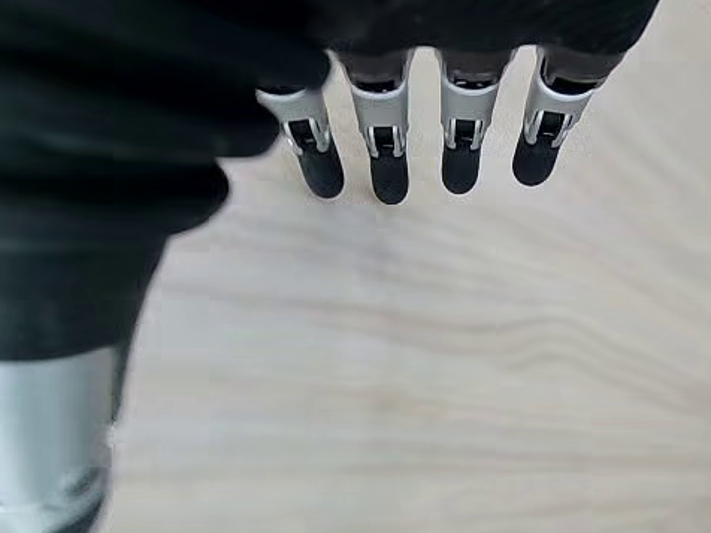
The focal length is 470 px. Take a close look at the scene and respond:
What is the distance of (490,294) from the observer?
0.272m

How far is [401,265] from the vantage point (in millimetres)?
233

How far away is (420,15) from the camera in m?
0.071

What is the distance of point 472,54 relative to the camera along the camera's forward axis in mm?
87

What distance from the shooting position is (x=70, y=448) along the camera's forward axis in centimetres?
7.4

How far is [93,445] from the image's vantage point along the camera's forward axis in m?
0.079

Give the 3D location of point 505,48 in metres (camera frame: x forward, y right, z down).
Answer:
(0.077, 0.024, -0.035)

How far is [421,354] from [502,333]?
0.066m

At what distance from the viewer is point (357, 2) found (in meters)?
0.062

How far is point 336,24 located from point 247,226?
0.129 m

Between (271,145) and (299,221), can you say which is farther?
(299,221)

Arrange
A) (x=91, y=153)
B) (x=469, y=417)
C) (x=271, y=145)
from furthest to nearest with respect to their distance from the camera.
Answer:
(x=469, y=417)
(x=271, y=145)
(x=91, y=153)

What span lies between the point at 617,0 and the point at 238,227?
14.4cm

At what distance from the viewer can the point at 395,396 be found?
23.3cm

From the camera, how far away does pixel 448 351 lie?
10.01 inches

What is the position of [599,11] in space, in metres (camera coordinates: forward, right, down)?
(0.069, 0.035, -0.036)

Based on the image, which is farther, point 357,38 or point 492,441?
point 492,441

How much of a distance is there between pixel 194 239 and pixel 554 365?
0.247m

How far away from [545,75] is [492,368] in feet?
0.645

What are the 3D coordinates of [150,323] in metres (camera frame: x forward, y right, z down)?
(0.169, -0.072, 0.020)

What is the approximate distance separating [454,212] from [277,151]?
106 mm

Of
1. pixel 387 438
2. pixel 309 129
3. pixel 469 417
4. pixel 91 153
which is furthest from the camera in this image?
pixel 469 417

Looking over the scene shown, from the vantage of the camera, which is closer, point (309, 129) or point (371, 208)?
point (309, 129)
